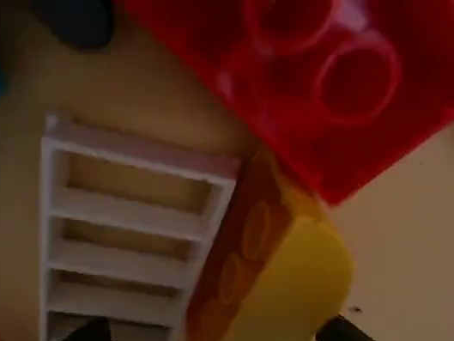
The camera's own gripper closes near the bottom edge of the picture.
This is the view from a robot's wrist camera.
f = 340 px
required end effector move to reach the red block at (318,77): right: 0.016m, up: 0.068m and back: 0.014m
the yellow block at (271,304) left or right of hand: right
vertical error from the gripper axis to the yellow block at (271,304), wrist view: up: 0.027m
